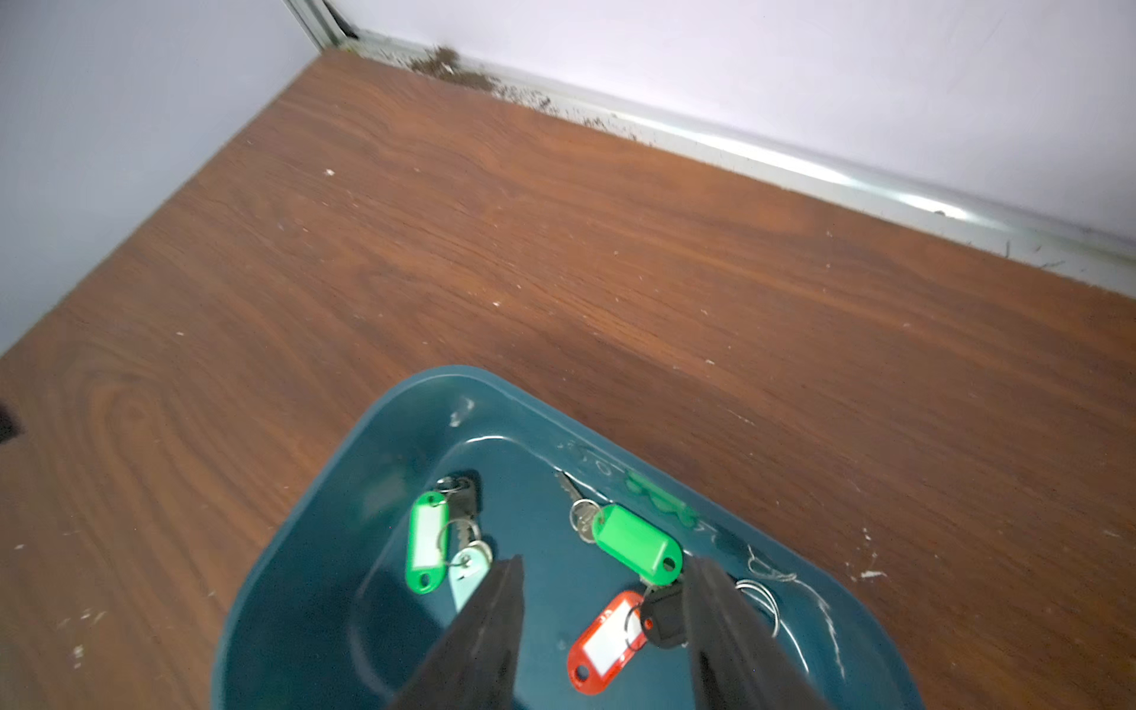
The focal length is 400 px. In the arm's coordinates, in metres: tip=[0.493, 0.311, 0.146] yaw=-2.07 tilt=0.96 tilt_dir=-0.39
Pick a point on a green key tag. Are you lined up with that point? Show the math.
Green key tag: at (629, 538)
Going straight down, the gripper lands at: (624, 583)
Gap right in the picture ~ 0.004 m
Gap up in the picture ~ 0.020 m
Picture right, in the arm's axes = (cos(yaw), sin(yaw)) = (cos(-2.07), sin(-2.07)) = (-0.479, -0.878)
Picture up, in the arm's axes = (-sin(yaw), cos(yaw)) = (0.878, -0.479)
Move = gap right * picture right + gap up * picture up = 0.004 * (-0.479, -0.878) + 0.020 * (0.878, -0.479) = (0.016, -0.013) m
Goal = tip + move = (0.493, 0.311) + (0.016, -0.013) = (0.509, 0.298) m
Distance to move = sqrt(0.016**2 + (-0.013)**2) = 0.021 m
Lined up (within 0.02 m)? 0.021 >= 0.02, so no
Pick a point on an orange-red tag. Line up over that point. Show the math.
Orange-red tag: at (605, 646)
Going straight down, the gripper lands at: (624, 583)
Gap right in the picture ~ -0.010 m
Gap up in the picture ~ -0.025 m
Picture right, in the arm's axes = (cos(yaw), sin(yaw)) = (cos(-2.07), sin(-2.07)) = (-0.479, -0.878)
Picture up, in the arm's axes = (-sin(yaw), cos(yaw)) = (0.878, -0.479)
Move = gap right * picture right + gap up * picture up = -0.010 * (-0.479, -0.878) + (-0.025) * (0.878, -0.479) = (-0.017, 0.021) m
Goal = tip + move = (0.493, 0.311) + (-0.017, 0.021) = (0.476, 0.332) m
Distance to move = sqrt((-0.017)**2 + 0.021**2) = 0.027 m
Already lined up (within 0.02 m)? 0.027 >= 0.02, so no
